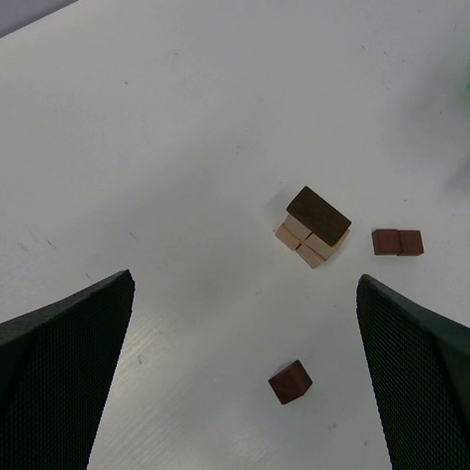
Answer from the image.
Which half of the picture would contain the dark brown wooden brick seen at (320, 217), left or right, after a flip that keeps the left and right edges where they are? right
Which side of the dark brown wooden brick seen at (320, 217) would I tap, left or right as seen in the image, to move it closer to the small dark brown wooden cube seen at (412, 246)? left
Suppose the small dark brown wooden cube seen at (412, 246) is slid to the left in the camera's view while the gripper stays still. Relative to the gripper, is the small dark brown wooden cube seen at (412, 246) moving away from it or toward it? toward it
